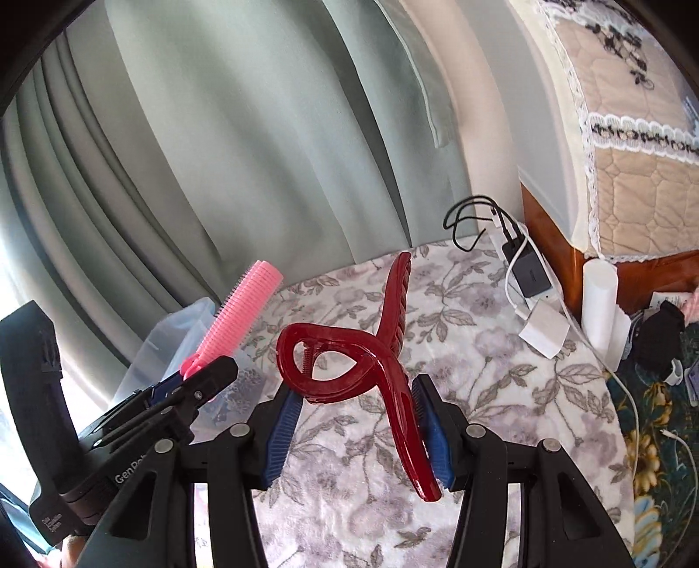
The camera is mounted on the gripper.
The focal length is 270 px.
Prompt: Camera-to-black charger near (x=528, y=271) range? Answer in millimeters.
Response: 253

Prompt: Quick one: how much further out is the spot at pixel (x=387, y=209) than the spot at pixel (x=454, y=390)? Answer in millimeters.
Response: 142

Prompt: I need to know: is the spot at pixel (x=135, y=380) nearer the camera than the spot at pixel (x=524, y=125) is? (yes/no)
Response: no

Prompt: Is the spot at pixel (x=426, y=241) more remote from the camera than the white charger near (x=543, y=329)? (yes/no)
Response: yes

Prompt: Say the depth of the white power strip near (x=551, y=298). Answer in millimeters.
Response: 258

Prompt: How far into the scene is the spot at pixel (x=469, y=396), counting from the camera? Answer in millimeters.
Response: 257

